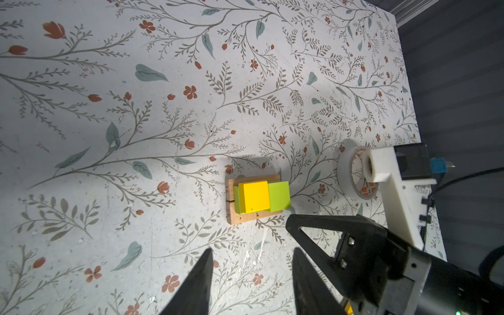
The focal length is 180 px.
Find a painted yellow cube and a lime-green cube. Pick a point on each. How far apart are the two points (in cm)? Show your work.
Painted yellow cube: pixel (255, 196), depth: about 19.2 cm
Lime-green cube: pixel (278, 195), depth: about 20.5 cm
Offset across the image: about 2.8 cm
Depth offset = 20.5 - 19.2 = 1.3 cm
Straight-line distance = sqrt(offset across the image^2 + depth offset^2) = sqrt(2.8^2 + 1.3^2) = 3.1 cm
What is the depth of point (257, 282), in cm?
22.9
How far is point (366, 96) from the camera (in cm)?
39.6
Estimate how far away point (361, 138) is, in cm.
36.8
